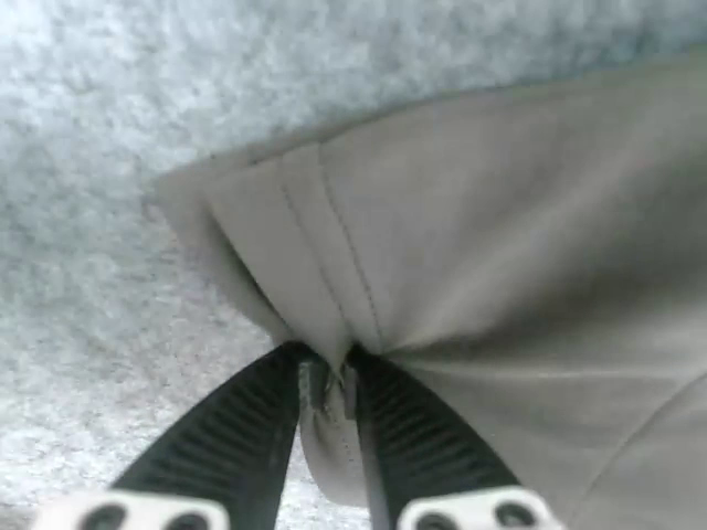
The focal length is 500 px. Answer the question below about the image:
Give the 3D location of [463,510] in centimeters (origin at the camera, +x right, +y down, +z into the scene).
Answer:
(1.5, 3.7, 7.5)

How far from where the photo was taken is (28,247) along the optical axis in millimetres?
112

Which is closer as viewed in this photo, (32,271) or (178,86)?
(178,86)

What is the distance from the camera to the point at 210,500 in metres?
0.079

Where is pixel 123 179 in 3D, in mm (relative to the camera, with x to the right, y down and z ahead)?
(-49, -18, 102)

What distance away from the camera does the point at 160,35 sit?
84mm

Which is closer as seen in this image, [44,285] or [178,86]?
[178,86]

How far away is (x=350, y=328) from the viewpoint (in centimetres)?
12.4

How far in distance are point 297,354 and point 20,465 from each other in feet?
0.430

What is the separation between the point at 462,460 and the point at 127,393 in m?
0.102

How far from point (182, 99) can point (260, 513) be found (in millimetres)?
74

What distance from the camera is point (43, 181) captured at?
0.336 feet

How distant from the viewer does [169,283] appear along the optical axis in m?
0.118

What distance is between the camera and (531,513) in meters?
0.075

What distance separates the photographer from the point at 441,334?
0.127m

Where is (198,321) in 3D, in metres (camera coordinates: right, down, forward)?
(-0.042, 0.014, 0.126)

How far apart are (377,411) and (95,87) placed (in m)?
0.081

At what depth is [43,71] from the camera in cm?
8.9

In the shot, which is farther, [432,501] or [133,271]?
[133,271]

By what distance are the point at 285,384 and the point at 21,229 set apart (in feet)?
0.221

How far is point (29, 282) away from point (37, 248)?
1.1 centimetres
